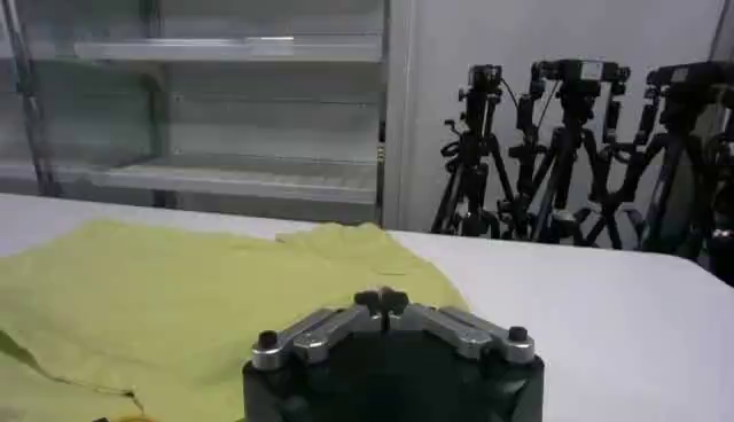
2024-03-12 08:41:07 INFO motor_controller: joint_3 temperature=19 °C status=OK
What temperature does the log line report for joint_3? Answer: The reported temperature is 19 °C.
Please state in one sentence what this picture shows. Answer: The picture shows a robotic gripper positioned at a white table on which a yellow-green piece of fabric is spread.
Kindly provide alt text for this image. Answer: A gripper in front of yellow-green fabric on a white table, with shelves and black tripods behind.
Need the closer of the spot at column 64, row 87 and the T-shirt @ column 172, row 298 to the camera. Answer: the T-shirt @ column 172, row 298
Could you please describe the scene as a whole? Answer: A gripper with metallic linkages extends over a white tabletop, where a yellow-green cloth lies spread out. Behind the table, empty shelves stand on the left and several black tripods carrying equipment stand on the right against a pale wall.
What distance separates the spot at column 165, row 120 from the camera? Round it. Answer: roughly 144 cm
the depth at the spot at column 296, row 91? Round it. Answer: roughly 133 cm
